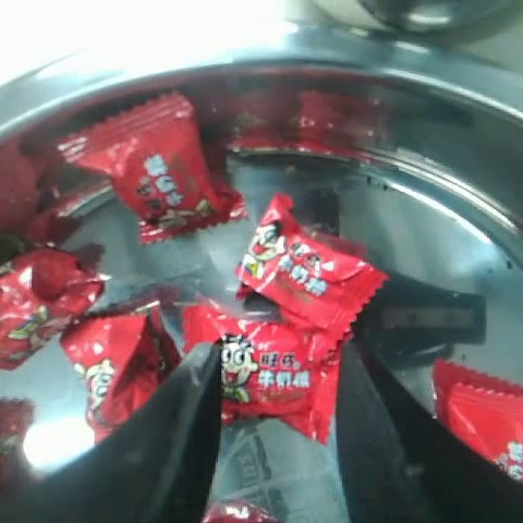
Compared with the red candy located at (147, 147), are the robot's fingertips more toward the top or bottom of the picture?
bottom
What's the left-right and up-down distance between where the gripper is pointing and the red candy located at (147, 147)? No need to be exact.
left by 3 cm; up by 5 cm
